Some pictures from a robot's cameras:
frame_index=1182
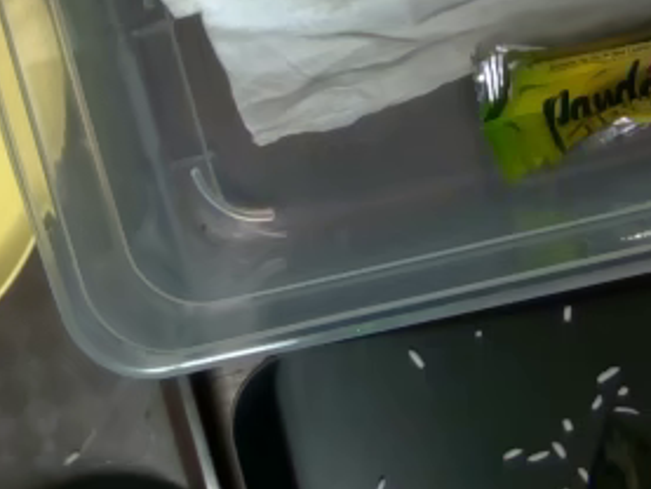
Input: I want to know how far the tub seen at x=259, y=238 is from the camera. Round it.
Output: Approx. 0.25 metres.
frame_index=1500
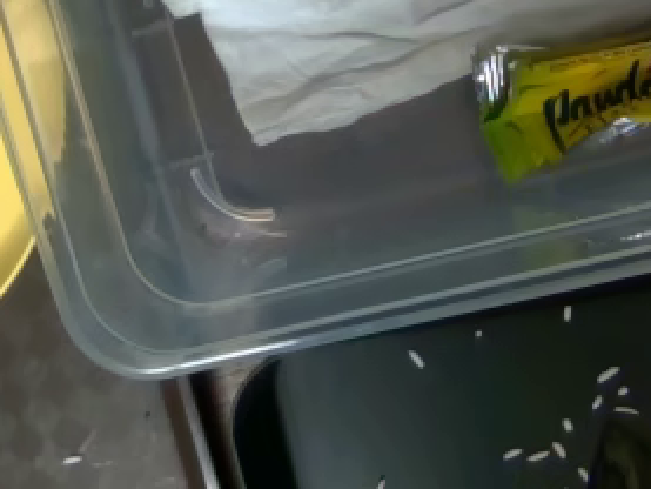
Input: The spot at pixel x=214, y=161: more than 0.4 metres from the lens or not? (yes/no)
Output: No.
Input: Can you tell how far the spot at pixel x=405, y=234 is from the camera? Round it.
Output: Approx. 0.25 metres.
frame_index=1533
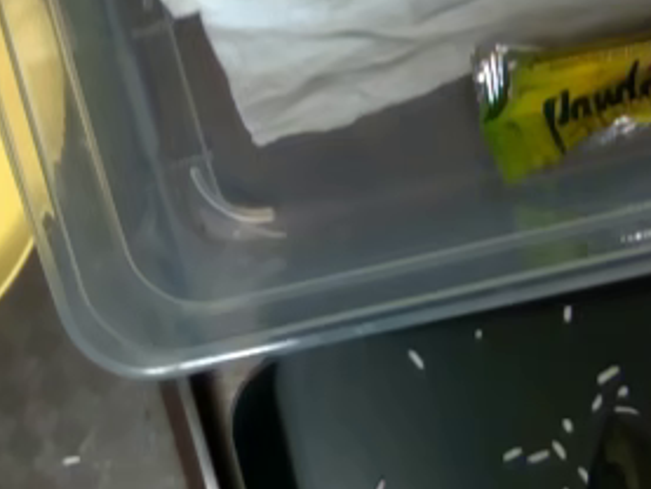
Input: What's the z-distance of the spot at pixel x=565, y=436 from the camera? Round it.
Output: Approx. 0.27 metres.
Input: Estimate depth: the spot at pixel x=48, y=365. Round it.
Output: Approx. 0.27 metres.
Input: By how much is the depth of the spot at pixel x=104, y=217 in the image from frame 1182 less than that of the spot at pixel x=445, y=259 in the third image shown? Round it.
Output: 0.06 metres.
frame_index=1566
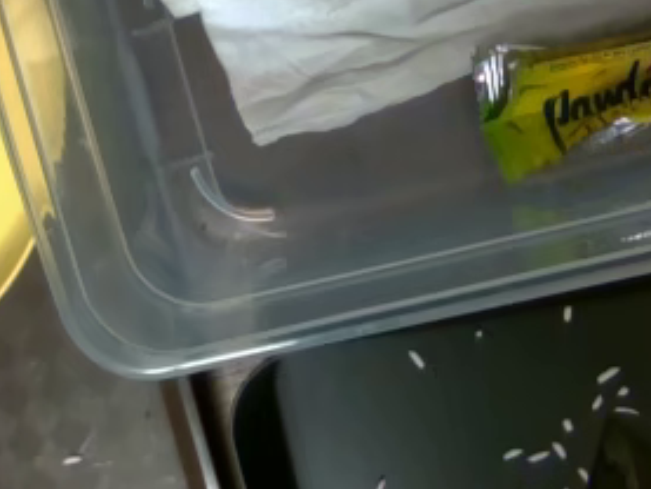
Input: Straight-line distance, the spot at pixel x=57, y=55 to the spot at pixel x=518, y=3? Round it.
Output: Approx. 0.13 metres.
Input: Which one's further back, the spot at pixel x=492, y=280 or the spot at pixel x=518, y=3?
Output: The spot at pixel x=518, y=3.
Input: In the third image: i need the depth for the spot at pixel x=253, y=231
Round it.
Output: Approx. 0.25 metres.
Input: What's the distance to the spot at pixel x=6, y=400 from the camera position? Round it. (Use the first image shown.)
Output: Approx. 0.27 metres.
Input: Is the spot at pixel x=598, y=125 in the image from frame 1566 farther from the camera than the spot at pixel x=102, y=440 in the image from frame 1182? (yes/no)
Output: No.
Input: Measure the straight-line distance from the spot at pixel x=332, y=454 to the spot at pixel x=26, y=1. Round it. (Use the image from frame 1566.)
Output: Approx. 0.18 metres.
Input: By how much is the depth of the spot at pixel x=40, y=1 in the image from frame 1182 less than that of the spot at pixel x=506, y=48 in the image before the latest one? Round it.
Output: 0.06 metres.
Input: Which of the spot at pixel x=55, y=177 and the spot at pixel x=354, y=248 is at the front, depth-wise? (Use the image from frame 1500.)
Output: The spot at pixel x=55, y=177.
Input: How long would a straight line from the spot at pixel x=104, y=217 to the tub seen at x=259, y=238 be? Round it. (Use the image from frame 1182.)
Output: Approx. 0.08 metres.
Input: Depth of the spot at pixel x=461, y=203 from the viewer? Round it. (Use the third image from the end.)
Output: Approx. 0.25 metres.
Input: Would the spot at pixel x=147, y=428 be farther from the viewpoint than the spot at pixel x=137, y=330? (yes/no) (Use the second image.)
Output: Yes.
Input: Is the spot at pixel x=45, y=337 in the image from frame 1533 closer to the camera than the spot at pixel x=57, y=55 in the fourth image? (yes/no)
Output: No.
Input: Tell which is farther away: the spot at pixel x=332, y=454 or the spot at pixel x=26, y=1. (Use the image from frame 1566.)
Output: The spot at pixel x=332, y=454.
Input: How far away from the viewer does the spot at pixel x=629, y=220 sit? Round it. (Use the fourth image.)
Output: Approx. 0.24 metres.
